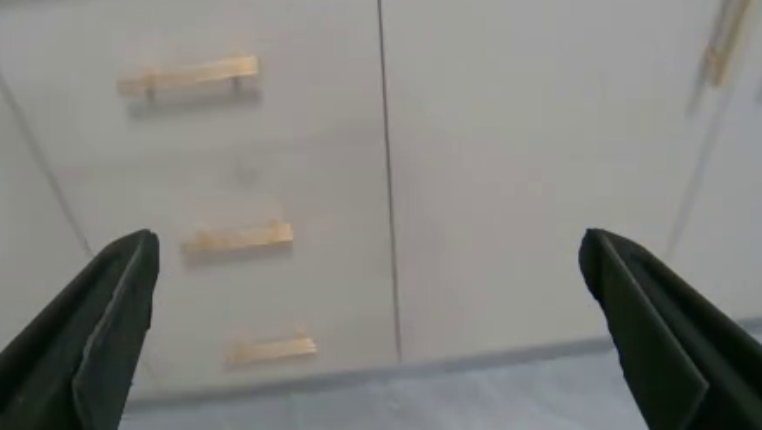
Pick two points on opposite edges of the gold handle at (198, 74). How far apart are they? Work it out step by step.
True span ≈ 15.8 cm
Edge pixels: (118, 83), (259, 68)
Apparent span = √((259 − 118)² + (83 − 68)²) = 142 px
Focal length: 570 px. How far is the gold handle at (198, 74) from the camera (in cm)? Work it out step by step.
Depth = focal length × true span ÷ apparent span = 570 × 15.8 ÷ 142 = 63.4 cm
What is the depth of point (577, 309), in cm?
104.3
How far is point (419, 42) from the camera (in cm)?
65.0
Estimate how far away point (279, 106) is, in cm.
68.1
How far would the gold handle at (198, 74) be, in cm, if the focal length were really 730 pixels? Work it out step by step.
Depth = focal length × true span ÷ apparent span = 730 × 15.8 ÷ 142 = 81.2 cm
